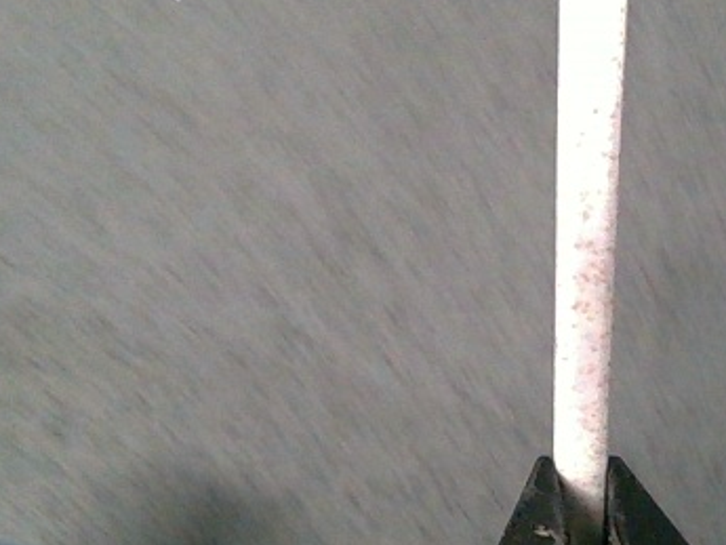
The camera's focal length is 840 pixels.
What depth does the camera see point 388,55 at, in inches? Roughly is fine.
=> Roughly 13 in.
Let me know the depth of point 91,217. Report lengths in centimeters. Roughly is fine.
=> Roughly 36 cm.
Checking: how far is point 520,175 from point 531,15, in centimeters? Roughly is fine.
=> Roughly 7 cm.
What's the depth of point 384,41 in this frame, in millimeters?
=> Roughly 343 mm.
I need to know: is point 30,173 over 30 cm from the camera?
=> Yes.
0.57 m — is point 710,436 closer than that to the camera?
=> Yes.
